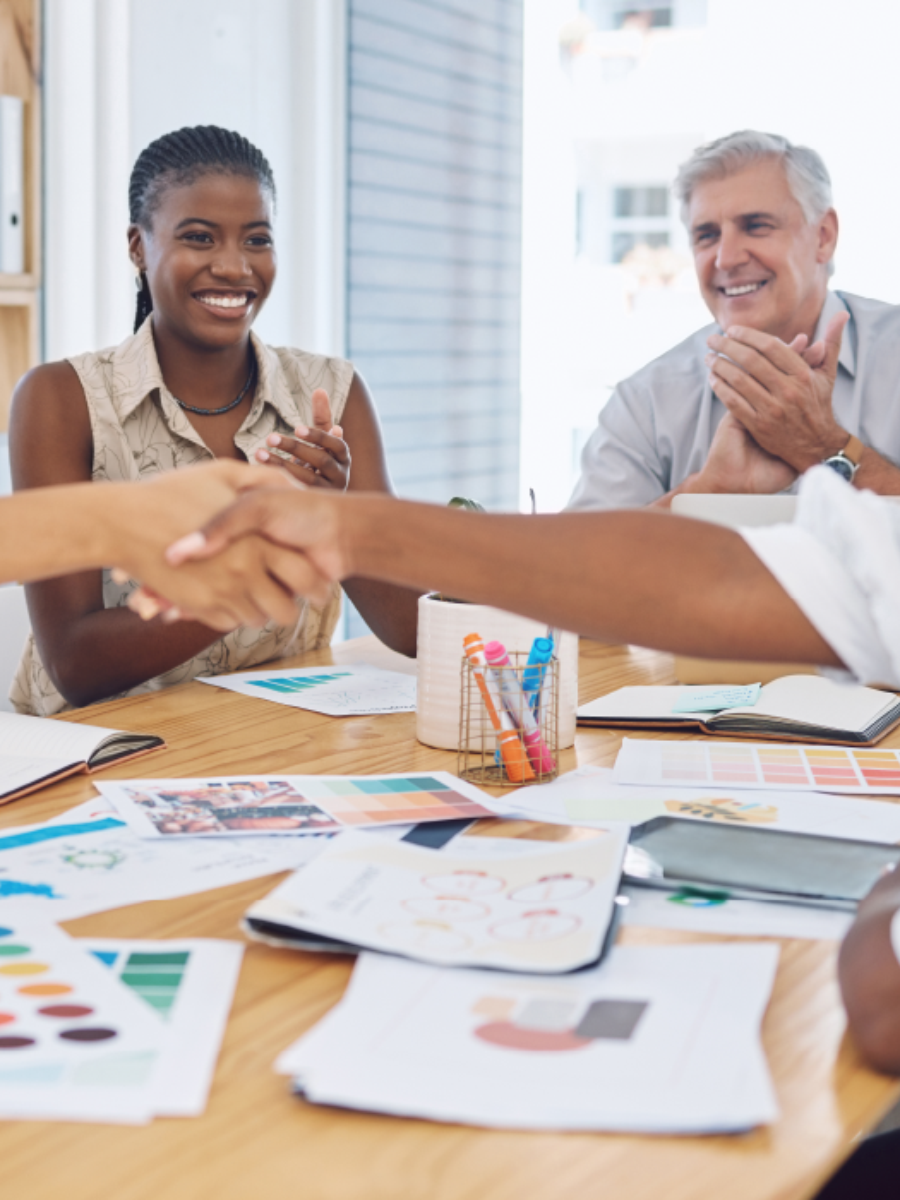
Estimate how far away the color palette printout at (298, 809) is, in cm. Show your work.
Endpoints: (114, 809), (494, 799)
Real size ≈ 34.7 cm
Size in the image = √((494 − 114)² + (809 − 799)²) = 380 px
Focal length ≈ 1590 px
Distance from the camera = focal length × real size / size in the image = 1590 × 34.7 / 380 = 145.2 cm
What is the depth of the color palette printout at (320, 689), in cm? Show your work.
Endpoints: (217, 686), (413, 675)
Real size ≈ 25.0 cm
Size in the image = √((413 − 217)² + (686 − 675)²) = 196 px
Distance from the camera = focal length × real size / size in the image = 1590 × 25.0 / 196 = 202.8 cm
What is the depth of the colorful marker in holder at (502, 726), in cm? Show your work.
Endpoints: (471, 633), (523, 782)
Real size ≈ 15.4 cm
Size in the image = √((523 − 471)² + (782 − 633)²) = 158 px
Distance from the camera = focal length × real size / size in the image = 1590 × 15.4 / 158 = 155.0 cm
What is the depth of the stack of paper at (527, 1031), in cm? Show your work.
Endpoints: (275, 1062), (766, 1062)
Real size ≈ 28.0 cm
Size in the image = 766 − 275 = 491 px
Distance from the camera = focal length × real size / size in the image = 1590 × 28.0 / 491 = 90.7 cm
